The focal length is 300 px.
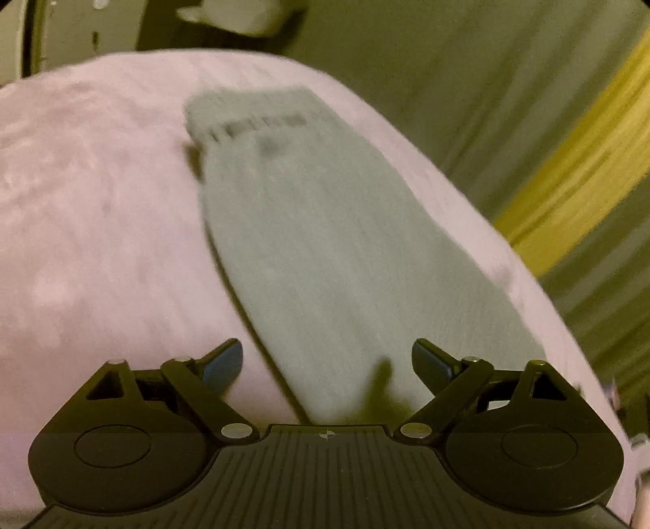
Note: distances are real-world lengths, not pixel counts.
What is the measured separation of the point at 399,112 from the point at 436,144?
0.204m

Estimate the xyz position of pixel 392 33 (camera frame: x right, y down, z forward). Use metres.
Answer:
(0.232, -0.958, 0.938)

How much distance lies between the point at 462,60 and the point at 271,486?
124.6cm

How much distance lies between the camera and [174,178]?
8.18 inches

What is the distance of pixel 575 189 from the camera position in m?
0.826

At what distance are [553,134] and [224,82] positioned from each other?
1.063m

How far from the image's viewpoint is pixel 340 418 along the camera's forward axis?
0.153 m

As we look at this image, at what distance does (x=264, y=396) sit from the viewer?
0.146m

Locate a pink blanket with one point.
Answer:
(89,252)

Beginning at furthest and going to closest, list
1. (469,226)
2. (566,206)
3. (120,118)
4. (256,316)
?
(566,206) > (469,226) > (120,118) > (256,316)

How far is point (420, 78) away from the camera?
0.985m

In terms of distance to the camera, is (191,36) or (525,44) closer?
(525,44)

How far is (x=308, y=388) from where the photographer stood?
0.510 ft

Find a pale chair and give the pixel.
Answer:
(243,16)

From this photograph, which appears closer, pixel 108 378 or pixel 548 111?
pixel 108 378

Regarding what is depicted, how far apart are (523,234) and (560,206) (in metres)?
0.197

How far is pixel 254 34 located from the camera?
3.195 feet

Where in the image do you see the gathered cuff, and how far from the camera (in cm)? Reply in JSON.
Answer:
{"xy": [252, 118], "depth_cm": 23.7}

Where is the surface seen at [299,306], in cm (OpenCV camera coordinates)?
(-2.1, 2.1, 18.4)

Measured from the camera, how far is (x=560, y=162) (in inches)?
32.41
